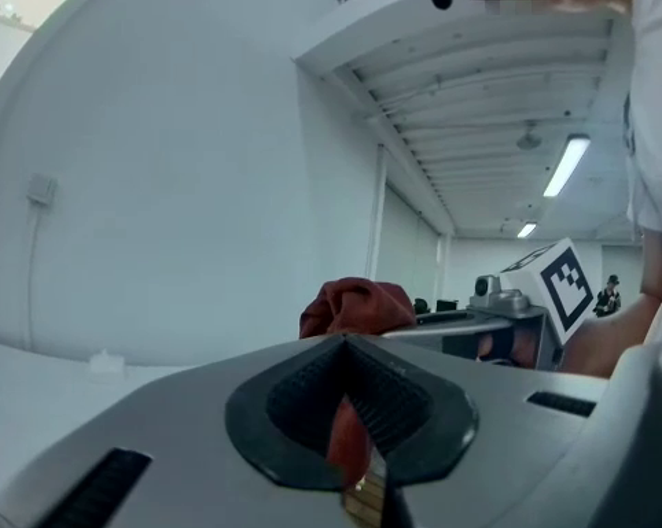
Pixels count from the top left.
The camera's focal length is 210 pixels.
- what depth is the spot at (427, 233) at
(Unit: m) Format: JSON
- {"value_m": 3.620}
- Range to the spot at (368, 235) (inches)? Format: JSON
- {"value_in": 67.0}
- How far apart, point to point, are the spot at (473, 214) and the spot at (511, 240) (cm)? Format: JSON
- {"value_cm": 139.9}
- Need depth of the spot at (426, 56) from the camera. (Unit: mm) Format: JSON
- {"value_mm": 904}
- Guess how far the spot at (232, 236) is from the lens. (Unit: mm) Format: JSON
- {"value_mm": 829}
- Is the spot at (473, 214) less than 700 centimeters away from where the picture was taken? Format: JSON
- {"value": true}
